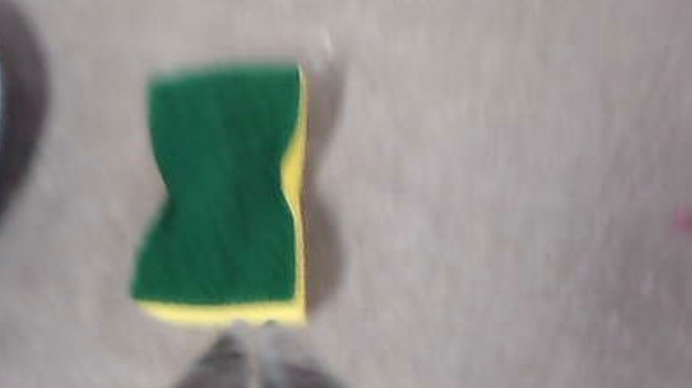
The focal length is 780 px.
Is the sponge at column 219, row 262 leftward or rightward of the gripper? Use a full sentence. The lateral correction needed for the sponge is to the left.
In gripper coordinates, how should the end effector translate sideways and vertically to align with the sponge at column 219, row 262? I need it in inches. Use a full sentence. The alignment correction needed for the sponge at column 219, row 262 in the end effector's frame is 0.5 inches to the left and 2.2 inches down.
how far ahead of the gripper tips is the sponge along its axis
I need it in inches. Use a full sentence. The fingertips would draw even with the sponge after a forward move of 5.9 inches.
